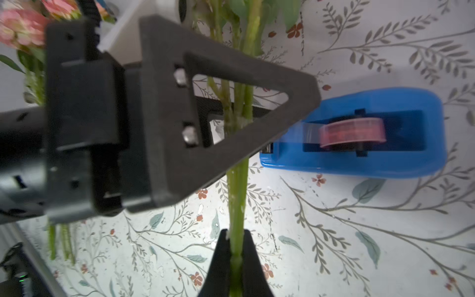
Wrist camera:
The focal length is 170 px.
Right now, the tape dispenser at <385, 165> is 10 centimeters from the gripper tips.
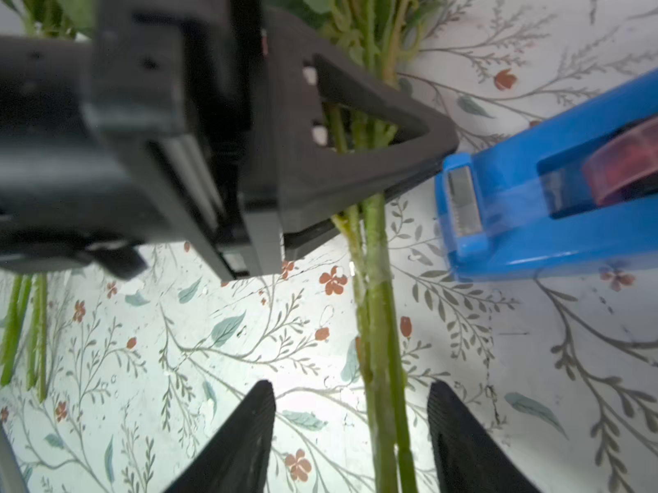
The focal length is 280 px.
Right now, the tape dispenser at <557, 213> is 10 centimeters from the gripper tips.
